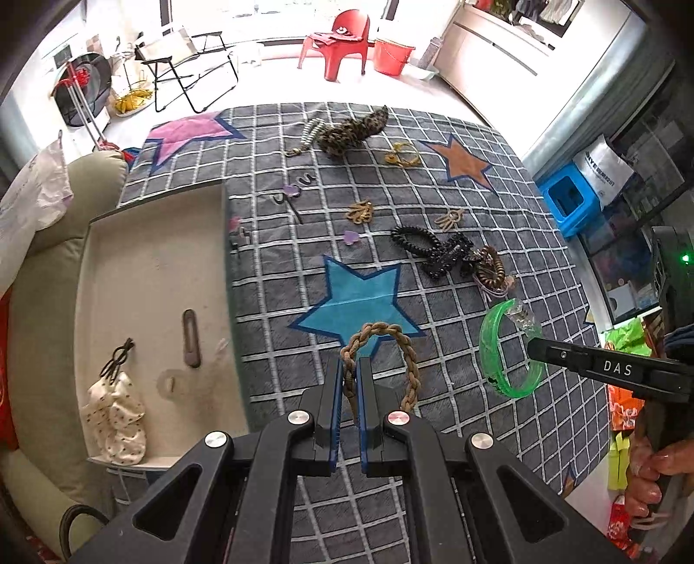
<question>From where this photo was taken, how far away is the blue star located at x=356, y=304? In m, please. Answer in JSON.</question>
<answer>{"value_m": 0.279}</answer>
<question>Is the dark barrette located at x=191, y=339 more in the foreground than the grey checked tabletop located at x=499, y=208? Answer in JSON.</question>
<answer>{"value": true}</answer>
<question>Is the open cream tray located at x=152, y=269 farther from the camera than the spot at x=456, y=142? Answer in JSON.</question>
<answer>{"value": false}</answer>
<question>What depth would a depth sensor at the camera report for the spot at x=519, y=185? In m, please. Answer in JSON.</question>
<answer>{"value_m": 0.428}</answer>
